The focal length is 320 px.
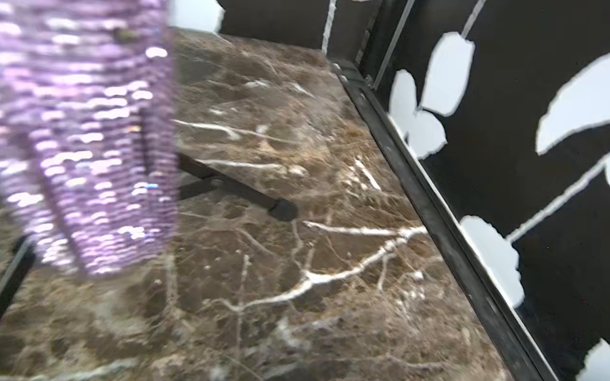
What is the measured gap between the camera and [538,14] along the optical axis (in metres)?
0.289

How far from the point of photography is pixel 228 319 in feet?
0.651

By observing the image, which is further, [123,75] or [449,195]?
[449,195]

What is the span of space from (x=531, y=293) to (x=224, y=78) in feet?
1.264

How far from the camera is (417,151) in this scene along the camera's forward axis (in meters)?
0.446

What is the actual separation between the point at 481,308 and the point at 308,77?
1.016 feet

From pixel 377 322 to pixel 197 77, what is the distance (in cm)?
28.2

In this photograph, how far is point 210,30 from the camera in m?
0.424

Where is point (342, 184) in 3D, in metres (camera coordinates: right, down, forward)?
(0.037, -0.004, 0.300)

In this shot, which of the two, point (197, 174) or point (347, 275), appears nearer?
point (347, 275)

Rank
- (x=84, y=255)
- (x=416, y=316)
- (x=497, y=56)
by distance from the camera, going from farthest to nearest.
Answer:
(x=497, y=56)
(x=416, y=316)
(x=84, y=255)

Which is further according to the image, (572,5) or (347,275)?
(572,5)

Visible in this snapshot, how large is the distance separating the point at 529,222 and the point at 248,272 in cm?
27.8

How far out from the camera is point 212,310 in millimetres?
200

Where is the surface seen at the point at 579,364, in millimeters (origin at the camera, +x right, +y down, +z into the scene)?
(256, 152, 256)

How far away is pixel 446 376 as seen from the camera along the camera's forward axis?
0.200m

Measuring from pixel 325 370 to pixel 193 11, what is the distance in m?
0.391

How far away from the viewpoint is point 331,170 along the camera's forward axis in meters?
0.310

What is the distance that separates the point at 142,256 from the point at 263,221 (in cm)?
15.1

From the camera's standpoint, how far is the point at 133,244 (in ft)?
0.316

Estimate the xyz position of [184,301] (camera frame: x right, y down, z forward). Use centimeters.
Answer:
(-6.9, 6.2, 20.0)

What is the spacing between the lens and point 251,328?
198mm

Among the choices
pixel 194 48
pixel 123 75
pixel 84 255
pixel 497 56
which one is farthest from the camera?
pixel 194 48
